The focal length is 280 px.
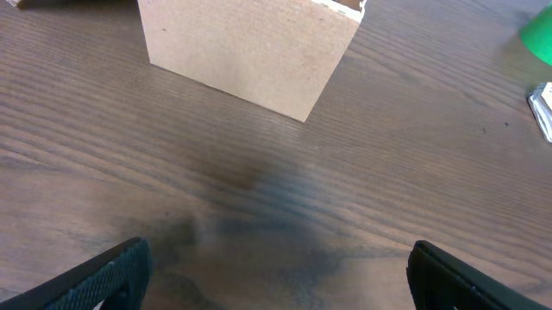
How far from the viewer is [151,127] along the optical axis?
7.83 inches

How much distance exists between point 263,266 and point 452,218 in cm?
16.0

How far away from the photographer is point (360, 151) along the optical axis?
23.4 centimetres

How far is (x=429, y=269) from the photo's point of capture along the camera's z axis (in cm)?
8.3

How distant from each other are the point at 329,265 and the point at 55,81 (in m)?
0.230

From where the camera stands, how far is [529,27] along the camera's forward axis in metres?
0.398

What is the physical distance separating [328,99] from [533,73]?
1.042 ft

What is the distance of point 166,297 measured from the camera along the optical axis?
15.5 cm

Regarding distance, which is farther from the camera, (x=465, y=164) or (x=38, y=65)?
(x=465, y=164)

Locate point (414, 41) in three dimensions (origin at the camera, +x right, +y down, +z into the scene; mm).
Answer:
(162, -136, 331)

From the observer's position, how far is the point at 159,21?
0.610 ft

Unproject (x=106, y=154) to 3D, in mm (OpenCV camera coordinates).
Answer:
(-113, -1, 182)

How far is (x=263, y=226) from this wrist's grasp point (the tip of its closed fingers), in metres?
0.092

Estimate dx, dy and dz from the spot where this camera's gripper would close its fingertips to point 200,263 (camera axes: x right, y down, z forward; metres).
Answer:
(-0.045, 0.031, 0.071)

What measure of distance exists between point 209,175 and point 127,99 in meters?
0.084

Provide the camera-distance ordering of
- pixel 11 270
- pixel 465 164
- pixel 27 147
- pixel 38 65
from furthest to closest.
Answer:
pixel 465 164
pixel 38 65
pixel 27 147
pixel 11 270

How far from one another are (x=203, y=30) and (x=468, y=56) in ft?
1.095

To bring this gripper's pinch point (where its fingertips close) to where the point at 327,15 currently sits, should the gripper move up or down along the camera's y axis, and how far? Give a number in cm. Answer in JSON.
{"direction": "up", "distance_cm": 10.9}

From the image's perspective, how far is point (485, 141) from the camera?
279 millimetres

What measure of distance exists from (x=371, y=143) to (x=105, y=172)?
202mm

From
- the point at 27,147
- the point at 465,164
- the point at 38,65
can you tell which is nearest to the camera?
the point at 27,147

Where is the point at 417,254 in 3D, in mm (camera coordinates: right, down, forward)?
(45, 32, 90)

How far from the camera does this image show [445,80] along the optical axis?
12.21 inches

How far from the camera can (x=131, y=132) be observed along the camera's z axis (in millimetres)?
194

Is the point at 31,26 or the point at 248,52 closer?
the point at 248,52

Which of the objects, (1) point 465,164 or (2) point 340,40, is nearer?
(2) point 340,40

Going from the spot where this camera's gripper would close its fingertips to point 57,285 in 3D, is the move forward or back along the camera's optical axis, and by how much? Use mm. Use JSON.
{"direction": "back", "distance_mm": 33}
